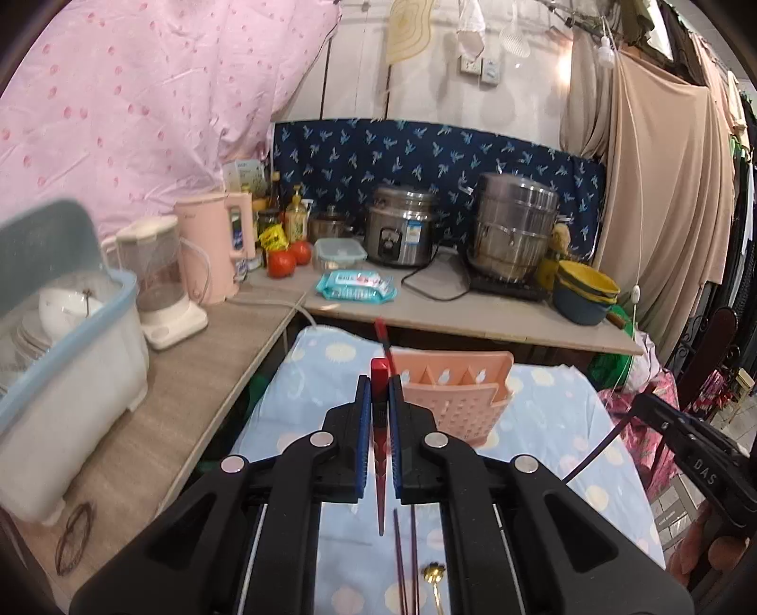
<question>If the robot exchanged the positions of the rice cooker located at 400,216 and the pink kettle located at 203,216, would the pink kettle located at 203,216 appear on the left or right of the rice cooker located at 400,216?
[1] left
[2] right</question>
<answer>[2] right</answer>
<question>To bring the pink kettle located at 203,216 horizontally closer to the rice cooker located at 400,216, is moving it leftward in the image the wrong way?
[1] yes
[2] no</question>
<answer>[1] yes</answer>
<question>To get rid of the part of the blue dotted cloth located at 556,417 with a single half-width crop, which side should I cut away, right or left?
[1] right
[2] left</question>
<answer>[1] right</answer>
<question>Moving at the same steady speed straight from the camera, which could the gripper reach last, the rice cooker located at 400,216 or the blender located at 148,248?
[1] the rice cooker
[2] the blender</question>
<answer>[1] the rice cooker</answer>
